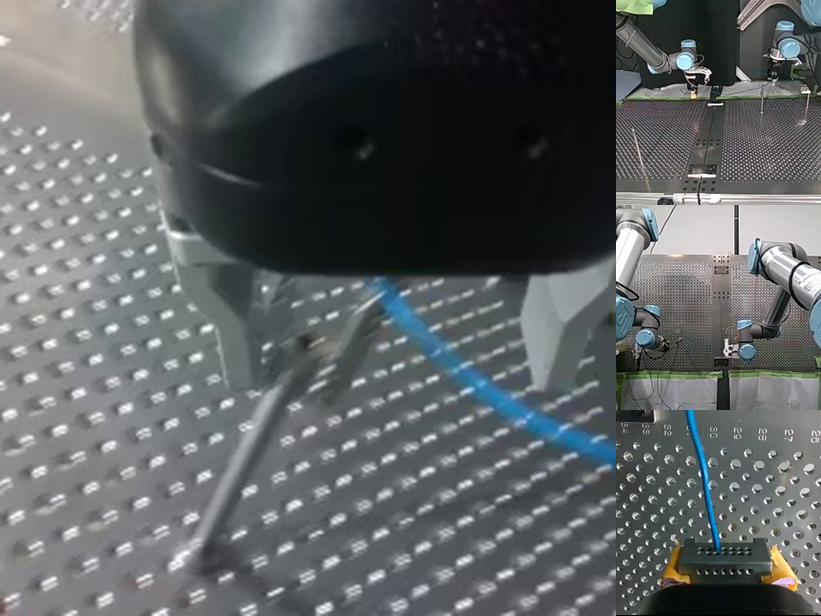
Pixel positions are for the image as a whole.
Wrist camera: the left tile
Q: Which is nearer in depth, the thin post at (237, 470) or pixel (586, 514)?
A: thin post at (237, 470)
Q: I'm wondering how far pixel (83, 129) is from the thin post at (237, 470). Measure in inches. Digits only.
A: 10.5
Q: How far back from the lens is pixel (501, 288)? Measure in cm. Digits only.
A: 48.0
